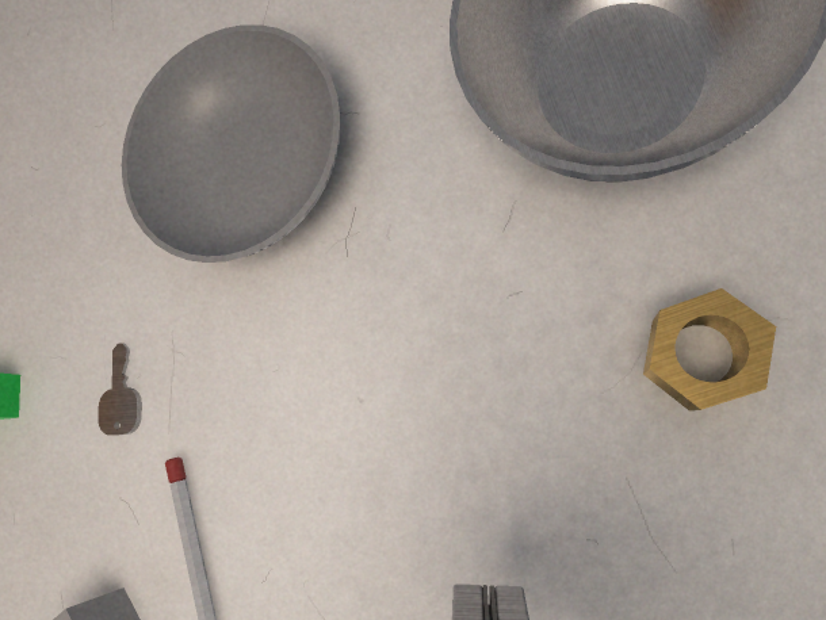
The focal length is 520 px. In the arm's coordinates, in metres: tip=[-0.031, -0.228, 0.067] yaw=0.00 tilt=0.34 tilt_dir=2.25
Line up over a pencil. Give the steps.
Pencil: at (198, 580)
Going straight down, the gripper lands at: (506, 575)
Error right in the picture ≈ -0.140 m
Error up in the picture ≈ -0.014 m
Picture right, in the arm's axes = (cos(yaw), sin(yaw)) = (cos(0.00), sin(0.00)) = (1.000, 0.000)
Picture up, in the arm's axes = (-sin(yaw), cos(yaw)) = (0.000, 1.000)
Move = error right × picture right + error up × picture up = -0.140 × (1.000, 0.000) + (-0.014) × (0.000, 1.000) = (-0.140, -0.014) m
Goal = tip + move = (-0.031, -0.228) + (-0.140, -0.014) = (-0.171, -0.242) m
Length of the move = √((-0.140)² + (-0.014)²) = 0.141 m
Already lined up (within 0.02 m)? 0.141 ≥ 0.02, so no
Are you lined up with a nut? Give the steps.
Nut: at (741, 339)
Going straight down, the gripper lands at: (506, 575)
Error right in the picture ≈ 0.086 m
Error up in the picture ≈ 0.094 m
Picture right, in the arm's axes = (cos(yaw), sin(yaw)) = (cos(0.00), sin(0.00)) = (1.000, 0.000)
Picture up, in the arm's axes = (-sin(yaw), cos(yaw)) = (0.000, 1.000)
Move = error right × picture right + error up × picture up = 0.086 × (1.000, 0.000) + 0.094 × (0.000, 1.000) = (0.086, 0.094) m
Goal = tip + move = (-0.031, -0.228) + (0.086, 0.094) = (0.055, -0.134) m
Length of the move = √(0.086² + 0.094²) = 0.127 m
Lined up (within 0.02 m)? 0.127 ≥ 0.02, so no
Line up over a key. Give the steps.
Key: at (119, 398)
Going straight down, the gripper lands at: (506, 575)
Error right in the picture ≈ -0.198 m
Error up in the picture ≈ 0.068 m
Picture right, in the arm's axes = (cos(yaw), sin(yaw)) = (cos(0.00), sin(0.00)) = (1.000, 0.000)
Picture up, in the arm's axes = (-sin(yaw), cos(yaw)) = (0.000, 1.000)
Move = error right × picture right + error up × picture up = -0.198 × (1.000, 0.000) + 0.068 × (0.000, 1.000) = (-0.198, 0.068) m
Goal = tip + move = (-0.031, -0.228) + (-0.198, 0.068) = (-0.229, -0.160) m
Length of the move = √((-0.198)² + 0.068²) = 0.209 m
Already lined up (within 0.02 m)? 0.209 ≥ 0.02, so no
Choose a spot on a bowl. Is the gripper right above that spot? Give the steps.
Bowl: at (630, 73)
Going straight down, the gripper lands at: (506, 575)
Error right in the picture ≈ 0.050 m
Error up in the picture ≈ 0.210 m
Picture right, in the arm's axes = (cos(yaw), sin(yaw)) = (cos(0.00), sin(0.00)) = (1.000, 0.000)
Picture up, in the arm's axes = (-sin(yaw), cos(yaw)) = (0.000, 1.000)
Move = error right × picture right + error up × picture up = 0.050 × (1.000, 0.000) + 0.210 × (0.000, 1.000) = (0.050, 0.210) m
Goal = tip + move = (-0.031, -0.228) + (0.050, 0.210) = (0.019, -0.018) m
Length of the move = √(0.050² + 0.210²) = 0.216 m
Lined up (within 0.02 m)? 0.216 ≥ 0.02, so no
